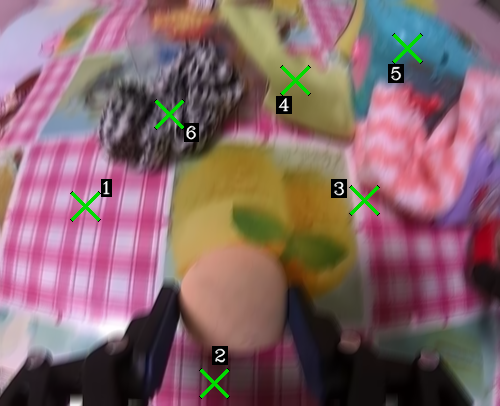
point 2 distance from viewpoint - 0.120 metres
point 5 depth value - 0.128 metres
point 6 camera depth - 0.156 metres
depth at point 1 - 0.158 metres
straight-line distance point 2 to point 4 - 0.170 metres
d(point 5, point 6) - 0.150 metres
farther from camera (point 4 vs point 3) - point 3
